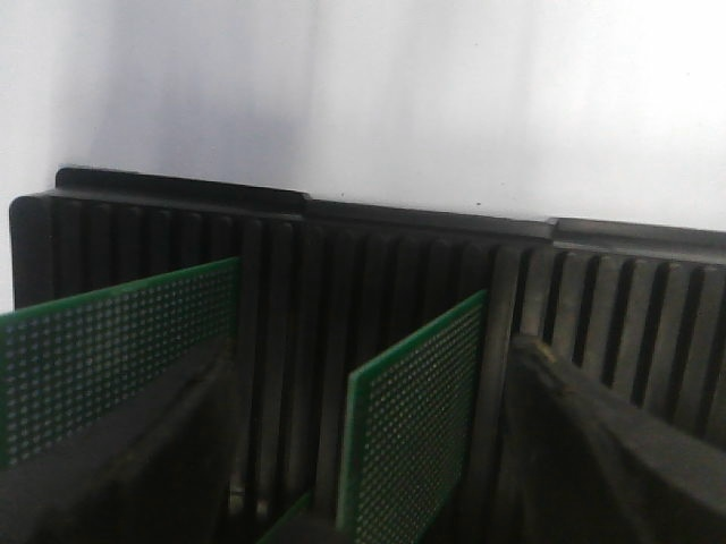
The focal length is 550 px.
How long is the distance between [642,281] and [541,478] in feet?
0.272

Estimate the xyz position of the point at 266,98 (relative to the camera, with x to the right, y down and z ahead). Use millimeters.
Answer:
(-35, -54, 201)

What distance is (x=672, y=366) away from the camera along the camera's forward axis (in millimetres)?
161

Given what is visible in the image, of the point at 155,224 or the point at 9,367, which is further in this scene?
the point at 155,224

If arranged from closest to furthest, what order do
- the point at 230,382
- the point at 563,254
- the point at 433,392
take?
the point at 230,382 < the point at 433,392 < the point at 563,254

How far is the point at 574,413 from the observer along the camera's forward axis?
8.6 cm

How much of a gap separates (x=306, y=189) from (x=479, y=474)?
4.37 inches

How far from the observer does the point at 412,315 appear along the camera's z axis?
167mm

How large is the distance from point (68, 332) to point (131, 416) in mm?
48

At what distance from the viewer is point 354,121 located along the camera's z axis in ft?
0.653

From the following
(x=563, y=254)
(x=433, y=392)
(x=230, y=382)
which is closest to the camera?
(x=230, y=382)

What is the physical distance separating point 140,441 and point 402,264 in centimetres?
10.0

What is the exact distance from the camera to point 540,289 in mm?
161

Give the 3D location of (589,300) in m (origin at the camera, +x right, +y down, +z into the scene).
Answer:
(0.065, 0.016, 0.161)

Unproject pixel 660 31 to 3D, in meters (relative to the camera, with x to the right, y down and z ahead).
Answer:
(0.099, -0.072, 0.186)

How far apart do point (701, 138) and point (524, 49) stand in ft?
0.216

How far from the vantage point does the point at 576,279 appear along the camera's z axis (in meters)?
0.160

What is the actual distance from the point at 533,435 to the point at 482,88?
12.9 cm

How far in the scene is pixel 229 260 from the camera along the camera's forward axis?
0.550ft

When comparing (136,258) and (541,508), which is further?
(136,258)

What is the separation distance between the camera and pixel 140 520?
0.075 metres

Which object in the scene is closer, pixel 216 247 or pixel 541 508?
pixel 541 508

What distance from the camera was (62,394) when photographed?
12.3 centimetres
